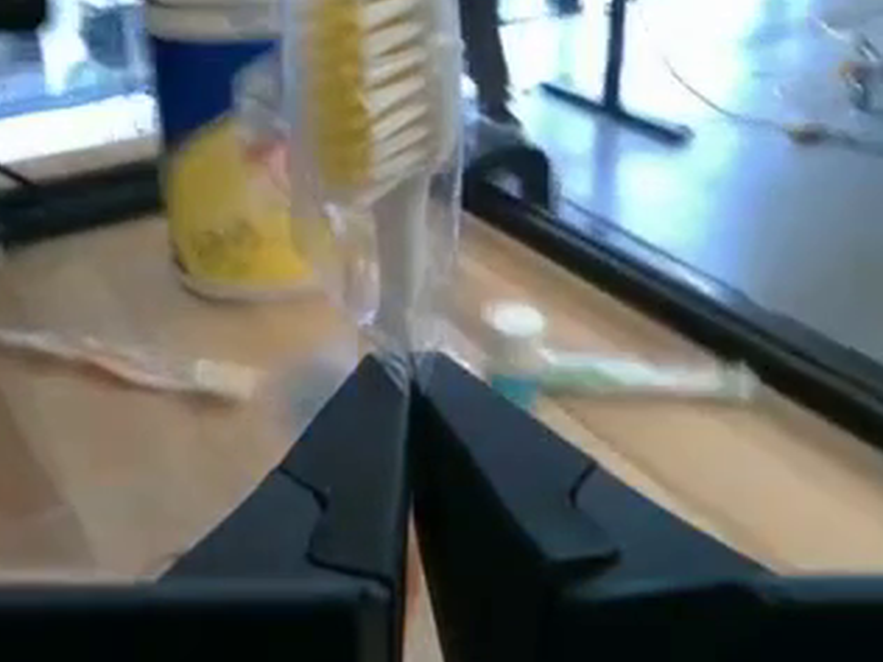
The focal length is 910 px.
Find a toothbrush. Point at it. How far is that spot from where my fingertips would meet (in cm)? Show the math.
Where the fingertips would meet: at (418, 382), depth ≈ 10.9 cm
Toothbrush: at (378, 4), depth ≈ 10.2 cm
Forward = object depth - fingertip depth = 10.2 - 10.9 = -0.7 cm
Right of the fingertips ≈ -0.5 cm
Down from the fingertips ≈ -4.4 cm
Total distance = √(forward² + right² + down²) = √((-0.7)² + (-0.5)² + (-4.4)²) = 4.5 cm
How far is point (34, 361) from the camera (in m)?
0.50
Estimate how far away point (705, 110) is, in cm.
341.0
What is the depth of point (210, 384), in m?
0.47
